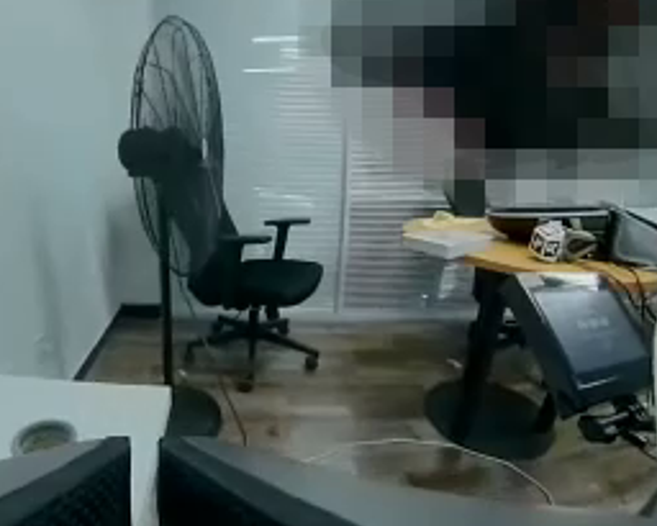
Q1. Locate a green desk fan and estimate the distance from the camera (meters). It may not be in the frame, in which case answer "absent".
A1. absent

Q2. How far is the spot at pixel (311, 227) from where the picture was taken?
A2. 2.3m

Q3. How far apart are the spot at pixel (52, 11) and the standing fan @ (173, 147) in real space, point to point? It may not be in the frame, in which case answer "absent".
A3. 0.8m

